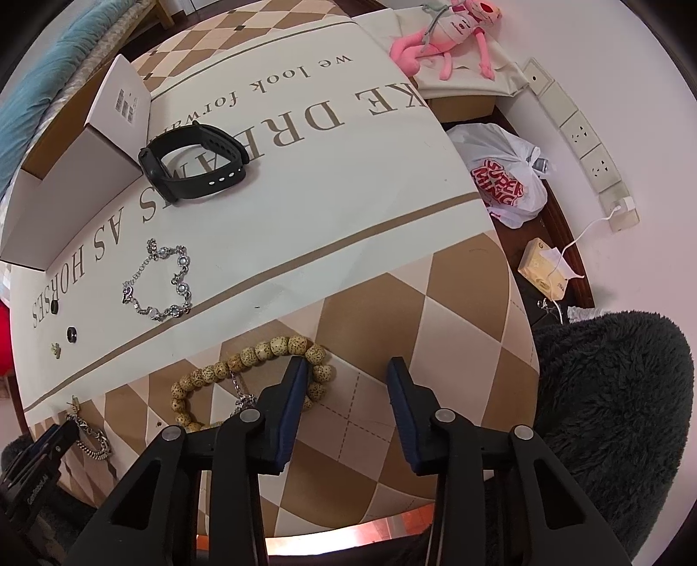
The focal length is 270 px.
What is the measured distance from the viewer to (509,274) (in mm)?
135

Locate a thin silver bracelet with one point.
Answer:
(163, 279)

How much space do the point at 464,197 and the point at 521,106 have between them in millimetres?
674

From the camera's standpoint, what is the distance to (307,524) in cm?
11.9

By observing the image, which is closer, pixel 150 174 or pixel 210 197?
pixel 150 174

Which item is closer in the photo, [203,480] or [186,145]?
[203,480]

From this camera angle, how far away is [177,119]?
0.498ft

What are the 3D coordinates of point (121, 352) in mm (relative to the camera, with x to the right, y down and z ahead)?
(-153, 39, 132)

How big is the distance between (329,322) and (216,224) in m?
0.087

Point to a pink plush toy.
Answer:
(449,30)

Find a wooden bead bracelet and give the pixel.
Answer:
(242, 365)

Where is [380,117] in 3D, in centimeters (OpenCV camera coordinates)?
(2.2, -11.6, 14.6)

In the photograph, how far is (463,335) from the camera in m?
0.131

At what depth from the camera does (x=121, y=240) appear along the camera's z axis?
14.1 centimetres

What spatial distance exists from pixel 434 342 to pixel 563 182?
675mm

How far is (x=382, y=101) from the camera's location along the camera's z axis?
14.8 centimetres

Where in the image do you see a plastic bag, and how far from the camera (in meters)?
[505,178], 0.415 meters

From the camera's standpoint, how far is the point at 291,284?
0.443 feet

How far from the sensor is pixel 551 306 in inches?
21.24

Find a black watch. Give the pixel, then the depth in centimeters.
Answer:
[196, 163], 14.5 centimeters

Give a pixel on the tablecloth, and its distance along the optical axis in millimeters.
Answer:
(348, 173), 141 millimeters

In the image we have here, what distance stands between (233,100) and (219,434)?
214 mm

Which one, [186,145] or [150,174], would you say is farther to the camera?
[186,145]
